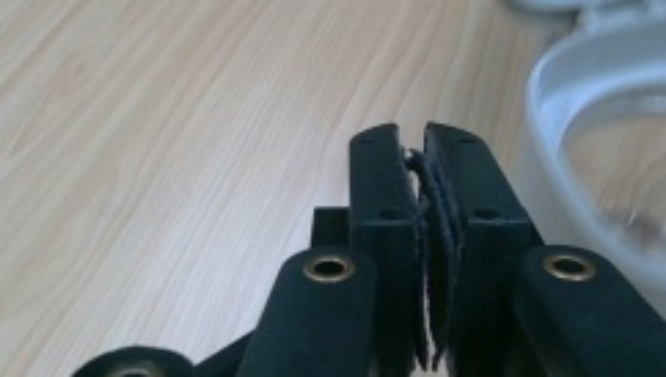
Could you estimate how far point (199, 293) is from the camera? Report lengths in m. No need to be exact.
0.25m, roughly.
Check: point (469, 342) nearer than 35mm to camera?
No.
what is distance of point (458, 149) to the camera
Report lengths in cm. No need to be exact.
It's 10cm away.
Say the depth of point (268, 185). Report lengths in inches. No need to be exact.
Point (268, 185) sits about 11in away.
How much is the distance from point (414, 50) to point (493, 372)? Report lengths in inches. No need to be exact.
Somewhere around 9in.
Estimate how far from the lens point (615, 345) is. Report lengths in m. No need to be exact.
It's about 0.06m away.
